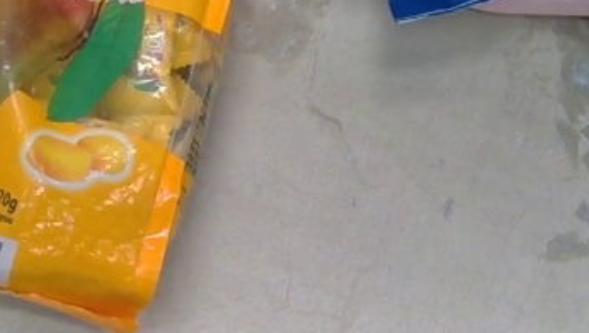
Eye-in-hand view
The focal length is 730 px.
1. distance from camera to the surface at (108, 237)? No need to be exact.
I'd estimate 23cm.
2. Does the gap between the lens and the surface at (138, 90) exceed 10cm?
yes
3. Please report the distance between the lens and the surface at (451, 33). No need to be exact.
37cm from the camera.
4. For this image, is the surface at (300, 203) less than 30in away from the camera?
yes
